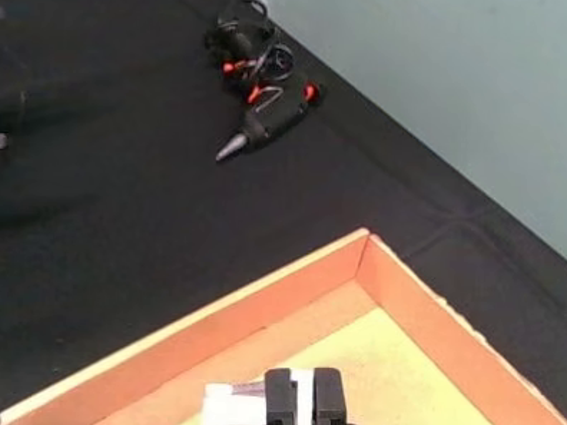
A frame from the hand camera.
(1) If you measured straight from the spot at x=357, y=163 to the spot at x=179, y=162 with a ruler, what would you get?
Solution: 13.0 centimetres
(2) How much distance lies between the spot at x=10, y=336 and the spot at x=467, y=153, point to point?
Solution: 64.4 centimetres
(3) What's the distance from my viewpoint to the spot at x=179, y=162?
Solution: 39.5 centimetres
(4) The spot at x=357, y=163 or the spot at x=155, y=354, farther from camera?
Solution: the spot at x=357, y=163
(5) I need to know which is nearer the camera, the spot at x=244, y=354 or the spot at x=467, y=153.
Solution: the spot at x=244, y=354
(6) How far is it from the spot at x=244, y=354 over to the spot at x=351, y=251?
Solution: 8.1 centimetres
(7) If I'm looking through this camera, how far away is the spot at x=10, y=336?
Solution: 28.5 centimetres
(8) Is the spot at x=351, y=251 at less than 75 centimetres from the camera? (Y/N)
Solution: Y
